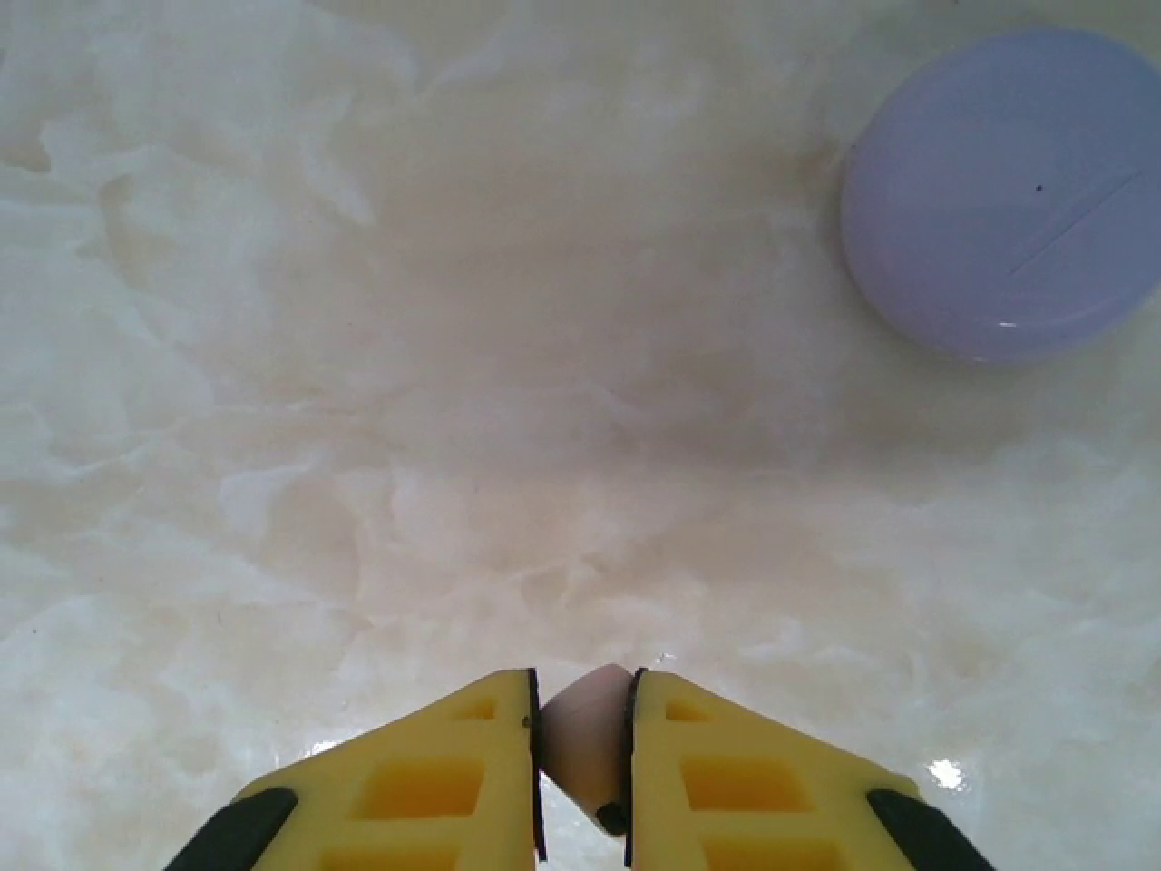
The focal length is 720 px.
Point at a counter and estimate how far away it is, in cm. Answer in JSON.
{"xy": [365, 363], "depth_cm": 14.0}
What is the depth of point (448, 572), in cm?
14.4
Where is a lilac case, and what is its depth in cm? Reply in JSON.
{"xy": [1002, 191], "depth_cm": 10.3}
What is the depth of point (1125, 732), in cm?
13.0
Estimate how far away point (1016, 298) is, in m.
0.105
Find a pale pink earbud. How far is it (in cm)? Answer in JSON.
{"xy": [585, 744], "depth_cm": 9.1}
